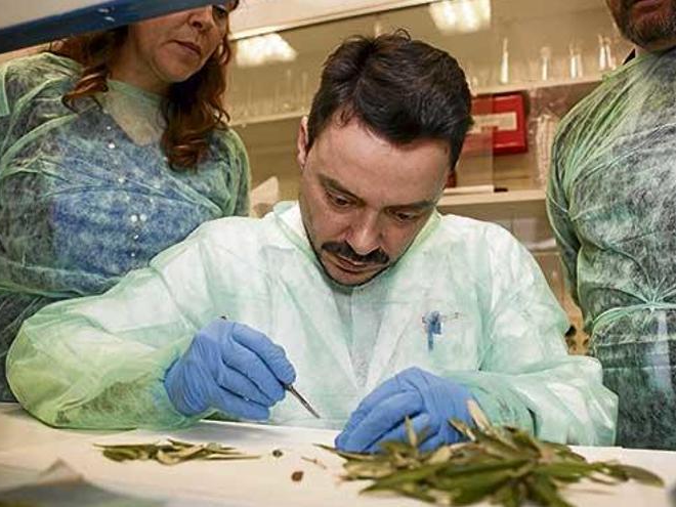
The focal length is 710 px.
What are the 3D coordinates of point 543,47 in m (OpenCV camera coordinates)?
(0.70, -0.70, 2.40)

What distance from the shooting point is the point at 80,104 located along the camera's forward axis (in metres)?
1.48

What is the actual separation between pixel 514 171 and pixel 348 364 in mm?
1487

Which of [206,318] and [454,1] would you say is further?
[454,1]

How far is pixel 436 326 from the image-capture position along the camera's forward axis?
1.28 metres

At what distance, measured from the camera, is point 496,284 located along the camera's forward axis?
4.38ft

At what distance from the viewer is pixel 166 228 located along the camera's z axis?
1450 mm

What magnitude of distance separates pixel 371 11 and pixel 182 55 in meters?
0.86

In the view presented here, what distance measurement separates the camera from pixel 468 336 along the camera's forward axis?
1282 mm

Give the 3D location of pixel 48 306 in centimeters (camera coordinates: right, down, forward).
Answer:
(-50, 9, 124)

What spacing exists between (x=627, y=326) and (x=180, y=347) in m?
0.78

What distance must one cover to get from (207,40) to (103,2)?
0.86m

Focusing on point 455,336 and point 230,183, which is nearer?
point 455,336

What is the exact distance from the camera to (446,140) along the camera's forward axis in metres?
1.25

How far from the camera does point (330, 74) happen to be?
4.33 ft

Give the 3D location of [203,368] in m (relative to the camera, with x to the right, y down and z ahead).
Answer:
(-0.19, 0.16, 0.99)

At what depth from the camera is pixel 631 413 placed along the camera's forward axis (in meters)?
1.26

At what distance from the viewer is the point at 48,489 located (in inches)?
24.7

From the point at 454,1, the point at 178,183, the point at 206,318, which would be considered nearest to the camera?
the point at 206,318

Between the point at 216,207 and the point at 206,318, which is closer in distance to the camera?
the point at 206,318

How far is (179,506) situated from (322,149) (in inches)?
30.5

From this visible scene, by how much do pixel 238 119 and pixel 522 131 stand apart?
3.41 feet

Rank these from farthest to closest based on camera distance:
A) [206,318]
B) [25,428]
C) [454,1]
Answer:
[454,1] → [206,318] → [25,428]
